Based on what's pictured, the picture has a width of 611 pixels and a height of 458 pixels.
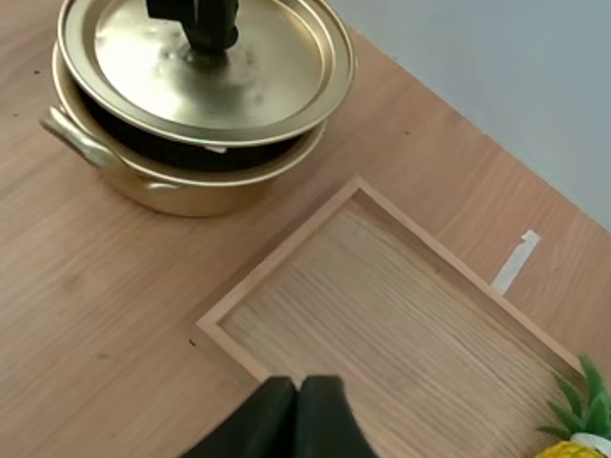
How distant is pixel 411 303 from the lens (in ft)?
1.445

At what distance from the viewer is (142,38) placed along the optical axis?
0.387 m

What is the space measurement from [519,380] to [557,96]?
0.722ft

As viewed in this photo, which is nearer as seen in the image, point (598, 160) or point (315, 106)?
point (315, 106)

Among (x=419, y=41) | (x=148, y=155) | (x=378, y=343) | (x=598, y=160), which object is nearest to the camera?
(x=148, y=155)

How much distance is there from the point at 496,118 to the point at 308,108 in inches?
8.55

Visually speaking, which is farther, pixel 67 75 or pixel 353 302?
pixel 353 302

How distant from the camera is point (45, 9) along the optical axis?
0.500 meters

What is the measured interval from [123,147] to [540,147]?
336 millimetres

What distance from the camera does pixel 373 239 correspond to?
1.506ft

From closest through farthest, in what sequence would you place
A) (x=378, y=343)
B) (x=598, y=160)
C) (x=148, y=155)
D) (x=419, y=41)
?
(x=148, y=155), (x=378, y=343), (x=598, y=160), (x=419, y=41)

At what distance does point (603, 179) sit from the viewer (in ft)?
1.673

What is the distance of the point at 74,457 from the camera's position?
0.352 m

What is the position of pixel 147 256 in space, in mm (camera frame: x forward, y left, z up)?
(421, 97, -17)

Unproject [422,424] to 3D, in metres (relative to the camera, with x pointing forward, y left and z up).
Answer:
(0.398, -0.072, -0.119)

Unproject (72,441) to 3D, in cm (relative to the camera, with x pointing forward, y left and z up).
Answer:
(35.5, 12.0, -11.0)

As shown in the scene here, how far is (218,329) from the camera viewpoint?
0.380 m

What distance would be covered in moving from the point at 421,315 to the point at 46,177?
0.837 feet

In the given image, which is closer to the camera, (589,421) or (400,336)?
(589,421)

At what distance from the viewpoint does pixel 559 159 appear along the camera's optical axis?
524mm

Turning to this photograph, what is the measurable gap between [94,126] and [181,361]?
0.459 feet

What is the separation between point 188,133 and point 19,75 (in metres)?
0.176

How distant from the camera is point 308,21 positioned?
17.30 inches
